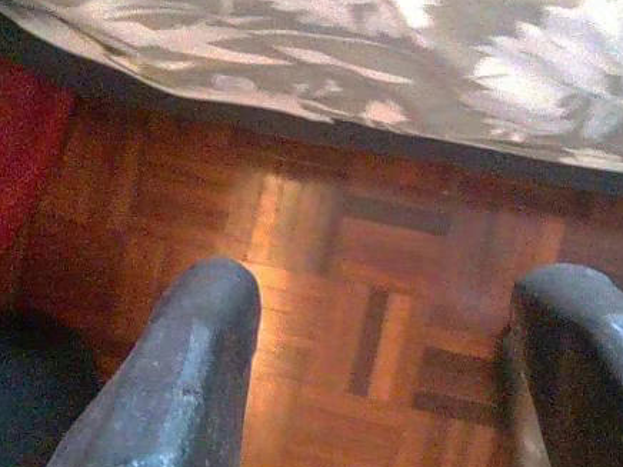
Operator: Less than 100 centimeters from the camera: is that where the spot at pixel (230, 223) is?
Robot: Yes.
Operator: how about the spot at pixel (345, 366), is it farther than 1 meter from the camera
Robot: No.
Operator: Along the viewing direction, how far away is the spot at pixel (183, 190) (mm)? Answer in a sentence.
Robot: From where the picture was taken, the spot at pixel (183, 190) is about 716 millimeters away.
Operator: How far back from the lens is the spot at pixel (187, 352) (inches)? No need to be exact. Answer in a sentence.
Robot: Measured from the camera, the spot at pixel (187, 352) is 3 inches away.
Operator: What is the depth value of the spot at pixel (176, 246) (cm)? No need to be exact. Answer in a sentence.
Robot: Seen from the camera, the spot at pixel (176, 246) lies at a depth of 71 centimeters.
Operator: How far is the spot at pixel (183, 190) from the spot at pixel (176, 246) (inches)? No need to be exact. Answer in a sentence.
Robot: Going straight from the spot at pixel (183, 190) to the spot at pixel (176, 246) covers 3 inches.
